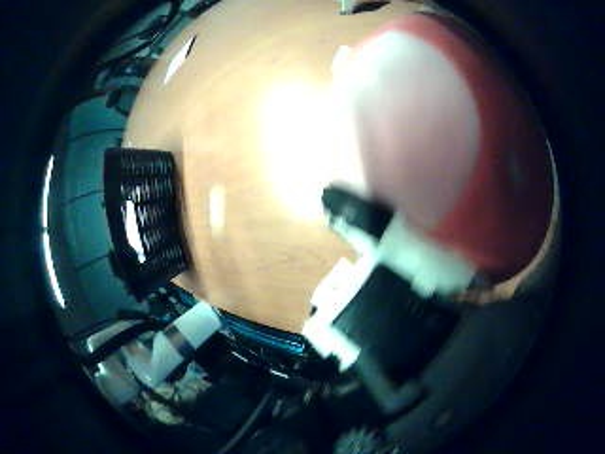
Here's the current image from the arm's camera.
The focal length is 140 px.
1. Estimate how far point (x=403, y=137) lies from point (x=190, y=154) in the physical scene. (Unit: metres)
0.268 m.
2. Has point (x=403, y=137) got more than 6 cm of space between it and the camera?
Yes.
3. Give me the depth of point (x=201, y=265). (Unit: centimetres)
22.7 cm.
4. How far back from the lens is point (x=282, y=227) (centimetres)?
14.2 cm.
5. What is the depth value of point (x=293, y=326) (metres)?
0.179 m.
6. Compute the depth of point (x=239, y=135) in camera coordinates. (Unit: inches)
5.2 in.
